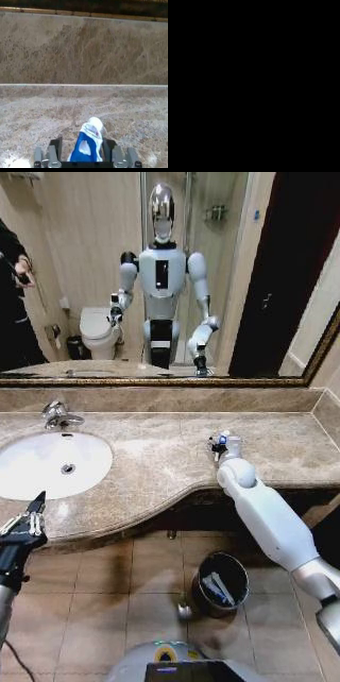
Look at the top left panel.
Operator: Depth of pixel (68, 8) from the viewer?
a. 12.6 in
b. 6.3 in
Robot: a. 12.6 in
Operator: What depth does the camera see the blue-and-white packet at (88, 142) at?
a. 4.6 in
b. 7.6 in
Robot: b. 7.6 in
Operator: Please determine how far apart pixel (61, 6) and the blue-and-white packet at (88, 142) are.
a. 41.2 in
b. 4.0 in
c. 8.7 in
d. 19.0 in
Robot: c. 8.7 in
